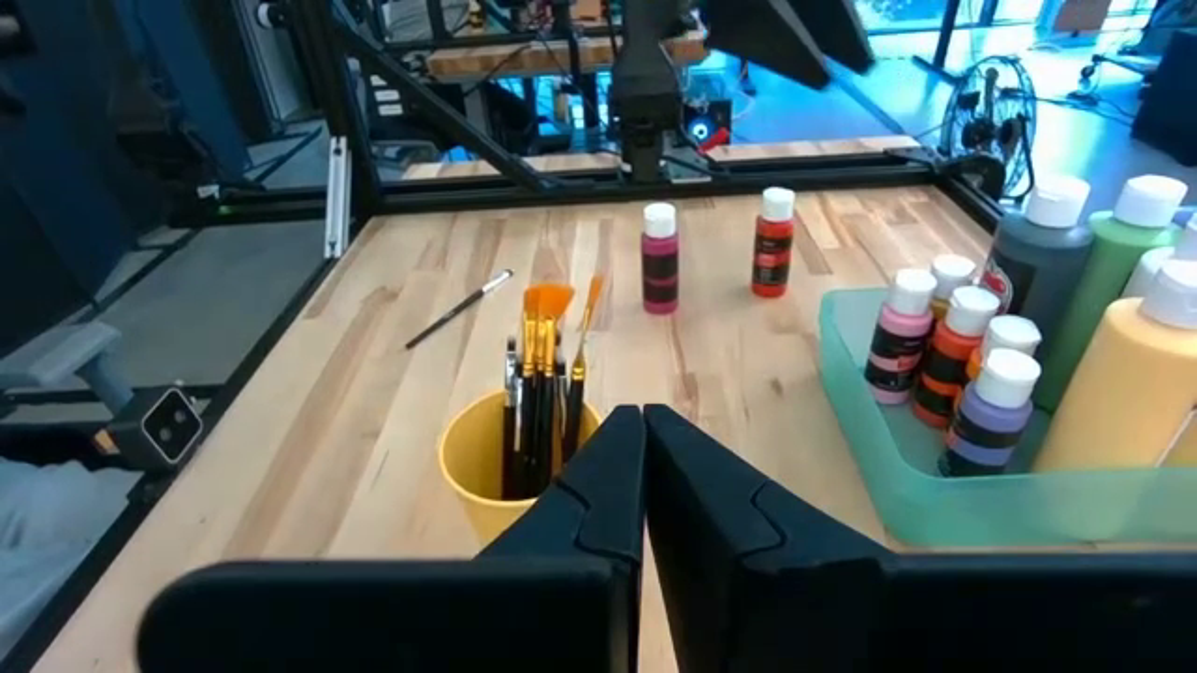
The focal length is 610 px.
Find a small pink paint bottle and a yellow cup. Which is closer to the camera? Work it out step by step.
Small pink paint bottle: pixel (659, 242), depth ≈ 52.6 cm
Yellow cup: pixel (472, 440), depth ≈ 32.2 cm
Depths: 32.2 < 52.6
Closer: yellow cup
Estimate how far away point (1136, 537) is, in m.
0.332
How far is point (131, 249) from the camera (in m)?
2.592
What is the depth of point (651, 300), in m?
0.557
